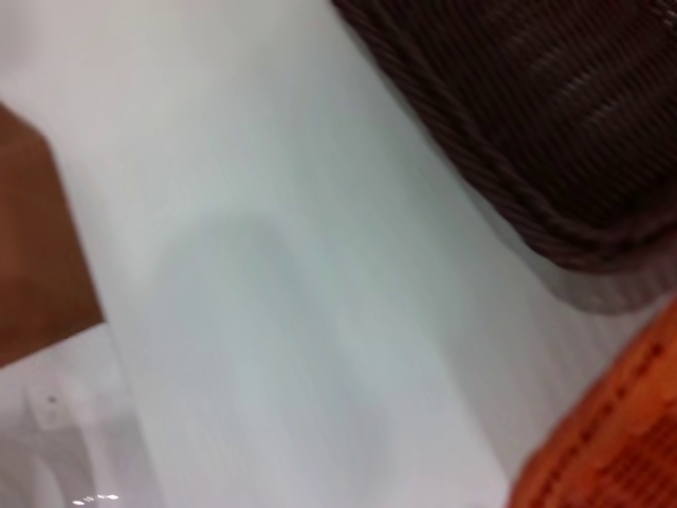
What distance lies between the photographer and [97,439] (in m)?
0.330

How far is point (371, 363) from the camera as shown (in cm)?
33.0

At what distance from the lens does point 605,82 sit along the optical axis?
0.350 metres

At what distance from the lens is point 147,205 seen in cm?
35.9

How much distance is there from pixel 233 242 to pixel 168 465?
0.118 m

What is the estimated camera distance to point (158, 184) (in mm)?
362

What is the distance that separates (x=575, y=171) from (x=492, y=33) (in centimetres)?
9.4

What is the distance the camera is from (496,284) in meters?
0.335

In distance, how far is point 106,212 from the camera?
0.360 m

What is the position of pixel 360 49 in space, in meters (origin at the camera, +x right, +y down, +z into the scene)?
(0.008, -0.121, 0.378)

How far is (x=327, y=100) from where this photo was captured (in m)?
0.369

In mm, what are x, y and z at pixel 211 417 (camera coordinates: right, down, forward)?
(-69, 82, 328)

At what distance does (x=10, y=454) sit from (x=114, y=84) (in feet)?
0.697

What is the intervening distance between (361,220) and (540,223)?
0.389ft

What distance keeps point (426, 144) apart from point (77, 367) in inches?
8.80

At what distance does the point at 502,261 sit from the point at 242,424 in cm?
15.9

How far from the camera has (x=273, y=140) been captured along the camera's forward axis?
14.37 inches

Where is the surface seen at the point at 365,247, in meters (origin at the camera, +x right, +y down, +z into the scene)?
(0.011, -0.005, 0.345)
